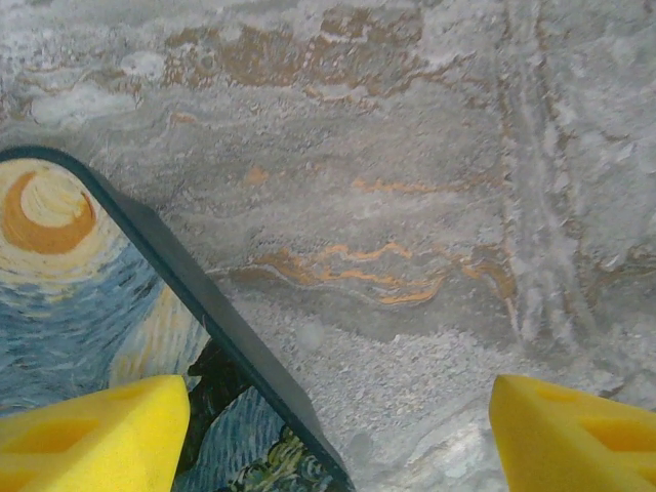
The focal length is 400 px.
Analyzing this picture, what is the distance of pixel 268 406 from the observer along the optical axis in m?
0.098

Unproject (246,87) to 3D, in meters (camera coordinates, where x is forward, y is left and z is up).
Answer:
(0.179, 0.036, 0.071)

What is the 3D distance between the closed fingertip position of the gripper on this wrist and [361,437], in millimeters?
105

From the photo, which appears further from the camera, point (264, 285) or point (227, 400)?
point (264, 285)

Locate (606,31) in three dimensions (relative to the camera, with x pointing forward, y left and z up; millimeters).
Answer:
(215, -151, 116)

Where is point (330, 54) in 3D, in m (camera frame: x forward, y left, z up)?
(0.188, -0.002, 0.090)

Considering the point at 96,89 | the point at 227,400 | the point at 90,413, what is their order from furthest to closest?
the point at 96,89
the point at 227,400
the point at 90,413

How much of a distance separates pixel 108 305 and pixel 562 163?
216mm

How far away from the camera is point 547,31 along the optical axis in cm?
20.9

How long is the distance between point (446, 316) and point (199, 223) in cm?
12.2

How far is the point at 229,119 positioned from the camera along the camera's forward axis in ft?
0.582

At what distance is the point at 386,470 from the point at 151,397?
0.143m

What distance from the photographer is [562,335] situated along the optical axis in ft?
0.667

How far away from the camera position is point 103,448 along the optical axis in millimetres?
62

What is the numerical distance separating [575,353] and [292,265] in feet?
0.499

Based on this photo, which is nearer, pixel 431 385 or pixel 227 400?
pixel 227 400

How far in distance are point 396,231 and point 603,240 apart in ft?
0.377

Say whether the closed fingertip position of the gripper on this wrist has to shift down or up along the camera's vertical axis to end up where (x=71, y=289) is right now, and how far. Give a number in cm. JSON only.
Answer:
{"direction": "up", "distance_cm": 2.4}

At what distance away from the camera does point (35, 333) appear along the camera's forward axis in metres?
0.091

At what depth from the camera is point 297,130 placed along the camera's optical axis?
183 millimetres

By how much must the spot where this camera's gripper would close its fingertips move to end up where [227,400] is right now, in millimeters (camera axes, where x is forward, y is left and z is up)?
(3, 26, -3)

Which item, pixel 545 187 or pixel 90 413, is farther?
pixel 545 187

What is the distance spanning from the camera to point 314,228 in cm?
18.3

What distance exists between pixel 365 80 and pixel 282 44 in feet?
0.137

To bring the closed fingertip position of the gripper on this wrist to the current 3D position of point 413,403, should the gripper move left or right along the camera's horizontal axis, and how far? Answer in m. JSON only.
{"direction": "right", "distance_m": 0.039}

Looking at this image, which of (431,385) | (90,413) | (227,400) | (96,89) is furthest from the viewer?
(431,385)

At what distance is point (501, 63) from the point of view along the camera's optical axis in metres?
0.203
